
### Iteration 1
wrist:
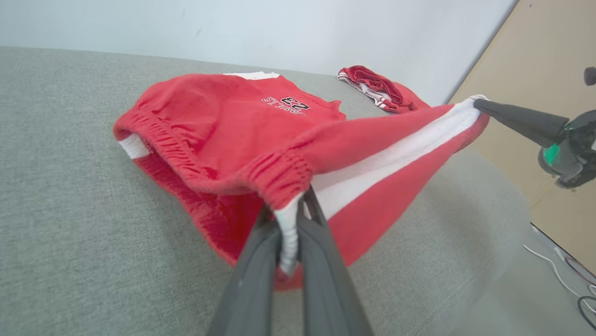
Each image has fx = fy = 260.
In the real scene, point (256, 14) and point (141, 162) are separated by five hundred fifty-two millimetres, point to point.
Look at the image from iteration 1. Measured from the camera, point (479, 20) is one thousand ninety-four millimetres away.

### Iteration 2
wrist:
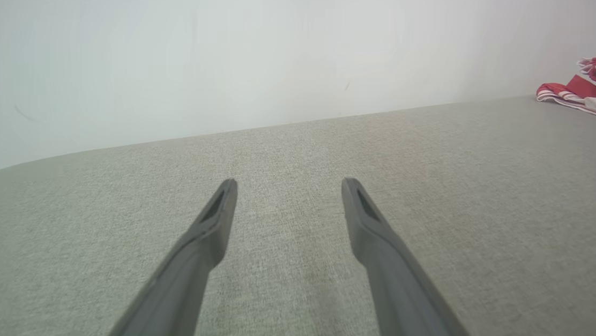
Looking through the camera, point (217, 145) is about three hundred three millimetres away.
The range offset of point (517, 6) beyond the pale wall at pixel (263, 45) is seventy-six millimetres.

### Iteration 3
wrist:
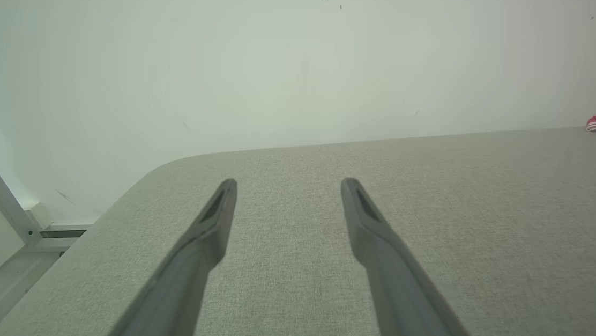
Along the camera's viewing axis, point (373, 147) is four hundred seventy-one millimetres out.
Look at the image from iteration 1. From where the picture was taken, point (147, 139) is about one hundred eighty-four millimetres away.
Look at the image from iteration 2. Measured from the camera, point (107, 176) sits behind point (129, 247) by eighty-four millimetres.
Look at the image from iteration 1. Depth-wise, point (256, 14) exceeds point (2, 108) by four hundred twenty millimetres.
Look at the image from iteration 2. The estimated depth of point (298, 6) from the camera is four hundred fifty-five millimetres.
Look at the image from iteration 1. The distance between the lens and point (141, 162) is one hundred ninety-two millimetres.
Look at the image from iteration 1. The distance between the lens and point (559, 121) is two hundred fifty-three millimetres.
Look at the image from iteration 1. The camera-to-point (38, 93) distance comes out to two hundred twenty-six millimetres.
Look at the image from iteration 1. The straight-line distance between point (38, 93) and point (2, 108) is thirty-six millimetres.
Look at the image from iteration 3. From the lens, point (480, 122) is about six hundred eighty-eight millimetres away.
